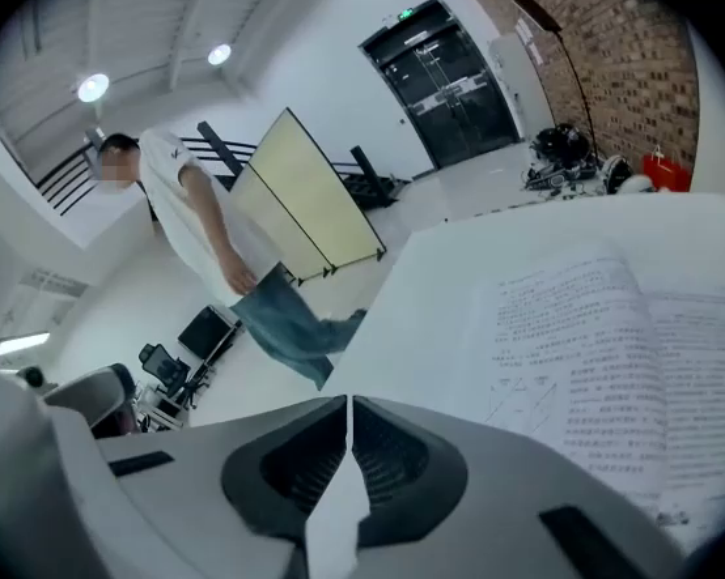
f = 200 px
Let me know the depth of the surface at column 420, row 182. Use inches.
160.8
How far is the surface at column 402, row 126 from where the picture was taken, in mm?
3657
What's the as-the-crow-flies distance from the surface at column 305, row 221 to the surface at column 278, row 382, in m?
1.893
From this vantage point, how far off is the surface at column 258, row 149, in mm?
1805
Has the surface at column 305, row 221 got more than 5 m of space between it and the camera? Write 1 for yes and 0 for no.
0
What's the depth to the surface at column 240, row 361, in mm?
2409
